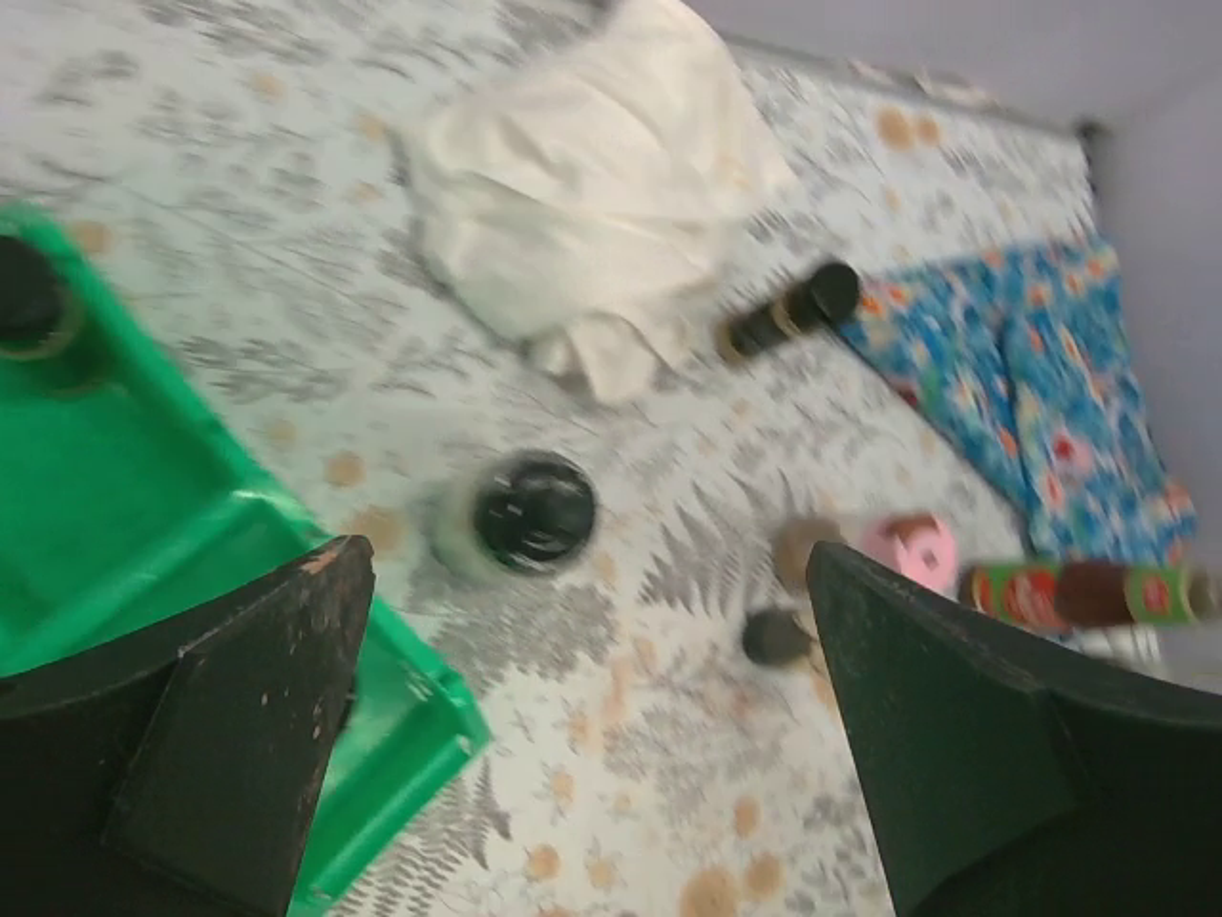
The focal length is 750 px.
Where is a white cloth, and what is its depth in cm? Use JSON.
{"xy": [587, 186], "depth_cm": 42.5}
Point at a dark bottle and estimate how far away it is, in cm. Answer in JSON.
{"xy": [825, 297], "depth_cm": 43.1}
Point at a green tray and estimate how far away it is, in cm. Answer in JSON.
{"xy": [138, 514], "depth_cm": 37.0}
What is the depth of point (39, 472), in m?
0.356
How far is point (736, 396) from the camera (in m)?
0.525
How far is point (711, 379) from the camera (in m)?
0.518
